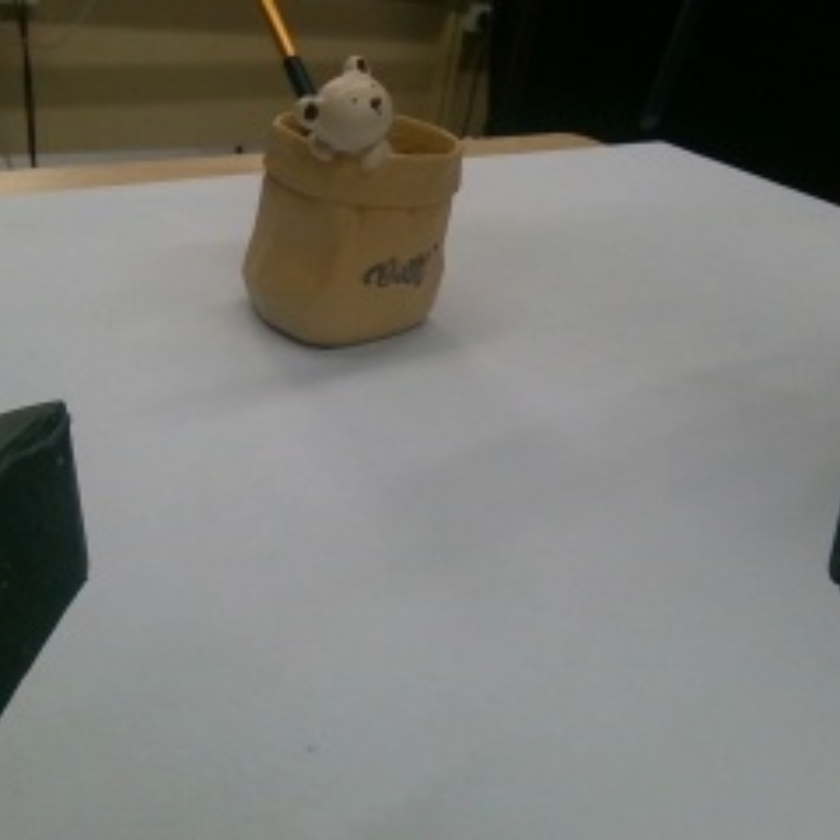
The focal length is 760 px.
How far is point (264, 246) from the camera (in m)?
0.303
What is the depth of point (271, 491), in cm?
23.3
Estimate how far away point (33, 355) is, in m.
0.276
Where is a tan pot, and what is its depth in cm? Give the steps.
Pixel: (344, 257)
Endpoints: (261, 212), (443, 247)
Span in pixels = sqrt((443 - 261)**2 + (247 - 212)**2) = 185 px
Real span ~ 7.4 cm
Distance = focal length * real span / span in pixels = 760 * 7.4 / 185 = 30.4 cm
